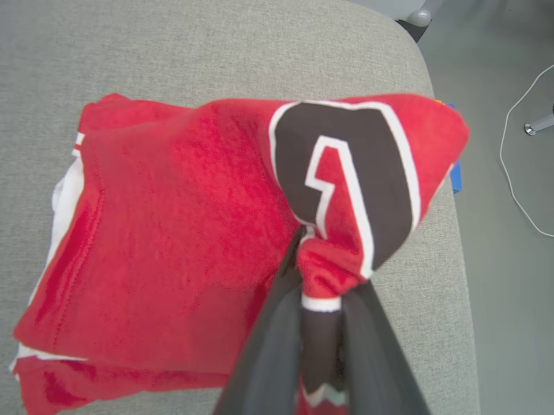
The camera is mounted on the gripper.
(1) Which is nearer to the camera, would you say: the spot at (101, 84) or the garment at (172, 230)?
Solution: garment at (172, 230)
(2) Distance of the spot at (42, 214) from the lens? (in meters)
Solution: 0.189
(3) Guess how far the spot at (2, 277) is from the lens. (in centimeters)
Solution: 17.8
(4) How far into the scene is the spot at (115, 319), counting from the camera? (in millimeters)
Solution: 162
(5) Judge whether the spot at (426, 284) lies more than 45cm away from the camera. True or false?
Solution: false
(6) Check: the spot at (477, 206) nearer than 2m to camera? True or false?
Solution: true
